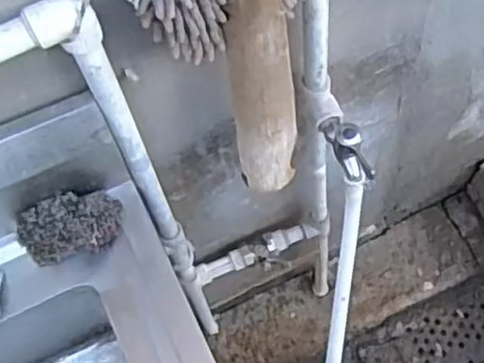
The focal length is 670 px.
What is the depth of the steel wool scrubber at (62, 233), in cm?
66.4
